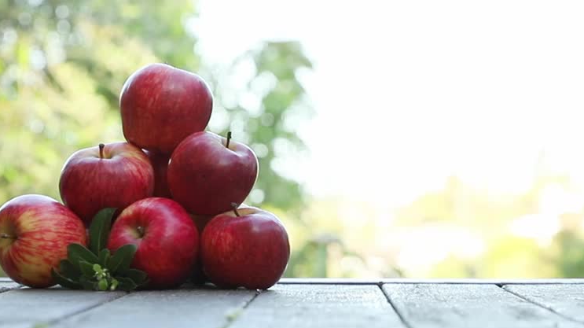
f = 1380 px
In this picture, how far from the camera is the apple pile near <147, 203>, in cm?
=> around 106.9 cm
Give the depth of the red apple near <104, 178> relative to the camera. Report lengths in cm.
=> around 108.7 cm
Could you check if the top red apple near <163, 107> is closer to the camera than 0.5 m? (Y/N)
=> N
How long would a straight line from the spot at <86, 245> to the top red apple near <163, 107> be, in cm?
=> around 13.1 cm
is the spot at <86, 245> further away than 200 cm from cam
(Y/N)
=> N
